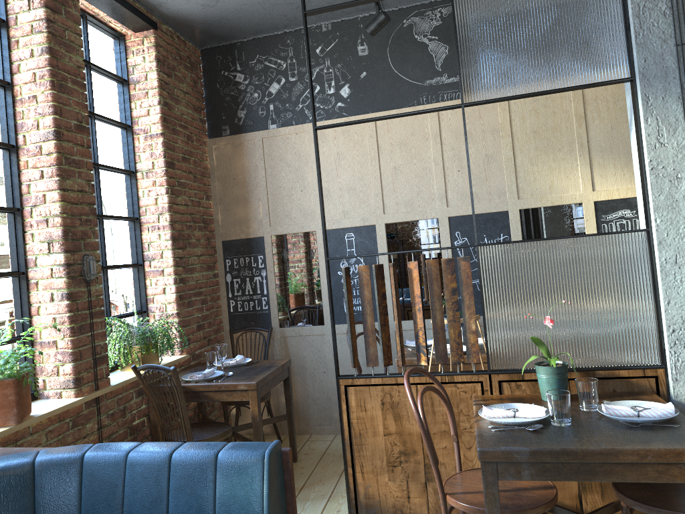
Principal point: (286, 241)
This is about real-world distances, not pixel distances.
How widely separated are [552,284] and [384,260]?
1.98 m

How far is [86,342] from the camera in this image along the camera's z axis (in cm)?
320

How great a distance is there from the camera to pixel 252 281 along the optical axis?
16.2 feet

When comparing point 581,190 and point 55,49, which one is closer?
point 55,49

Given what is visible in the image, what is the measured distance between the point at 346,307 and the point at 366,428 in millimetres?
602

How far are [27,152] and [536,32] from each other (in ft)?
8.61

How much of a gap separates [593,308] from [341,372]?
2399mm

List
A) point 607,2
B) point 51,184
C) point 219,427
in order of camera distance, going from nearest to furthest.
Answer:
point 607,2 < point 51,184 < point 219,427

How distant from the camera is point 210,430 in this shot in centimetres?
357

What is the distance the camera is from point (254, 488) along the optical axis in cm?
189

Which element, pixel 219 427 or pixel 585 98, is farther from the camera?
pixel 585 98

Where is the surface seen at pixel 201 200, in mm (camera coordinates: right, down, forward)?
(-700, -340, 4856)

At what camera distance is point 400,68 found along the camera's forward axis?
461 cm

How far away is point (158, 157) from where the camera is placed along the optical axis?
430cm

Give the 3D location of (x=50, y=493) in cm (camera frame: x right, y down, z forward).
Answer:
(-82, 87, 205)

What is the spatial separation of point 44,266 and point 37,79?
1.00 meters

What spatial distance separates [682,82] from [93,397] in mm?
3168

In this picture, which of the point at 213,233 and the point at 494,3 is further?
the point at 213,233

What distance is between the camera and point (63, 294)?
3099 millimetres

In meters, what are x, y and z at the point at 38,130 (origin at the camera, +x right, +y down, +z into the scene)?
(-1.33, -0.60, 3.15)

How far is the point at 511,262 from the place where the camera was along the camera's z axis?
2.74 meters

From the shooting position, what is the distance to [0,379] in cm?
262

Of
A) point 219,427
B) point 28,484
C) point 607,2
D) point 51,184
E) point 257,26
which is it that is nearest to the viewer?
point 28,484
